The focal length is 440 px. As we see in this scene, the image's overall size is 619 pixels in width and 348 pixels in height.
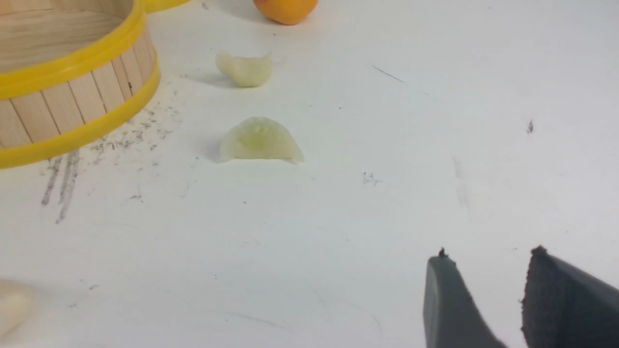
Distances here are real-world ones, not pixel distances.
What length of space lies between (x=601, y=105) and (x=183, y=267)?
373 millimetres

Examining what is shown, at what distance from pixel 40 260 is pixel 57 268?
0.014 meters

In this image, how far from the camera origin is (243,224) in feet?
0.932

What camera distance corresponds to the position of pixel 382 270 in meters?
0.259

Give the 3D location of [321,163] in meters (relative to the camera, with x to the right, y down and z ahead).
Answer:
(0.002, -0.014, 0.328)

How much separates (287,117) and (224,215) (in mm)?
117

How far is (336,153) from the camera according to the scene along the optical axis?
1.106 ft

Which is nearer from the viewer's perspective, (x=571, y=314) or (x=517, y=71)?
(x=571, y=314)

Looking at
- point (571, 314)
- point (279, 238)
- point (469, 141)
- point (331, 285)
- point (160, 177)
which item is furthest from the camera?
point (469, 141)

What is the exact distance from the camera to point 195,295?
24.6 cm

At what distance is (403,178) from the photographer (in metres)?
0.317

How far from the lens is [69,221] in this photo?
0.284 meters

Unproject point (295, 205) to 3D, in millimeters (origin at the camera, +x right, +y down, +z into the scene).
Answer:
(-16, 16, 297)

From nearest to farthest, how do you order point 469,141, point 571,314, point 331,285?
point 571,314 < point 331,285 < point 469,141

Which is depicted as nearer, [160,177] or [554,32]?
[160,177]

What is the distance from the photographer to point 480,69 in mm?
433

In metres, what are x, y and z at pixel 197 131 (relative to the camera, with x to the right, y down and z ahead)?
(-0.098, -0.041, 0.355)

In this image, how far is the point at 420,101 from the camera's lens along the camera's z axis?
39.0 cm

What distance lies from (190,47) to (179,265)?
0.279m

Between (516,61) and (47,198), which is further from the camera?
(516,61)

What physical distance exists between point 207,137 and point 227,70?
79 mm

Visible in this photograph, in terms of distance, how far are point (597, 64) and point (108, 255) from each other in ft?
1.553

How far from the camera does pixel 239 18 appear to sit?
1.676 feet
